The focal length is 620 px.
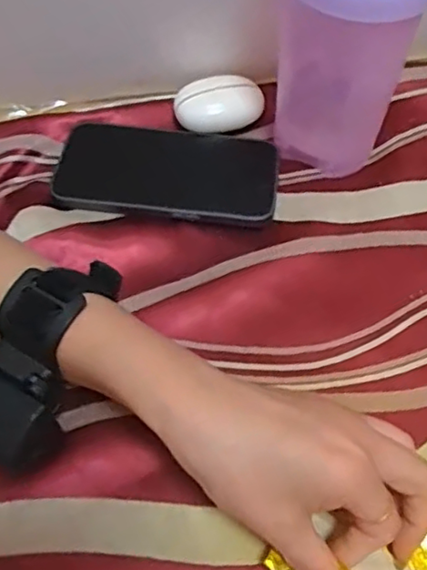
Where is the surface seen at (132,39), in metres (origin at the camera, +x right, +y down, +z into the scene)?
(-0.058, -0.176, 0.442)

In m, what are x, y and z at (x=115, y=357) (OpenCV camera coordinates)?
(-0.044, 0.032, 0.285)

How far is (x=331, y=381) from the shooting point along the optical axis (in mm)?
352

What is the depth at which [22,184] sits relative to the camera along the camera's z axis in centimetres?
42.1

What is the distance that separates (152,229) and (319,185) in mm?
120

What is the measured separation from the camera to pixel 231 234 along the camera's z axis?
394mm

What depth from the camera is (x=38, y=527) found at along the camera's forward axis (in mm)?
309

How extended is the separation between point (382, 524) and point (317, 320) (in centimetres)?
12.8

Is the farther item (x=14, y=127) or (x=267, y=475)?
(x=14, y=127)

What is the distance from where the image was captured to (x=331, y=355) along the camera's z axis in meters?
0.358

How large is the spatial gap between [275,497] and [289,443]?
22 millimetres

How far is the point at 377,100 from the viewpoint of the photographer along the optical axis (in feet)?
1.283

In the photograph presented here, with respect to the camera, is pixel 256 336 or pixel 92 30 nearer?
pixel 256 336

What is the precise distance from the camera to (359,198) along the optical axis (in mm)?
418

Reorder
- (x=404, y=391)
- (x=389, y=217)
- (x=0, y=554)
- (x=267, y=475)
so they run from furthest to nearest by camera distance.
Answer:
(x=389, y=217)
(x=404, y=391)
(x=0, y=554)
(x=267, y=475)

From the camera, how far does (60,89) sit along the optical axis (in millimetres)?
471

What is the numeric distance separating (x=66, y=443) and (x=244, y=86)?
26.4 centimetres

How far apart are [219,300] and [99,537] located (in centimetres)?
14.1

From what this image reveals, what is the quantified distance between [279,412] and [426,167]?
24.5 centimetres

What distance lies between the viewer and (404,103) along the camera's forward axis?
17.93 inches

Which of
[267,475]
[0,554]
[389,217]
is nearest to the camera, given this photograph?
[267,475]

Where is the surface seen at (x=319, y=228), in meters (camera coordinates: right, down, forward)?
(0.070, -0.038, 0.404)
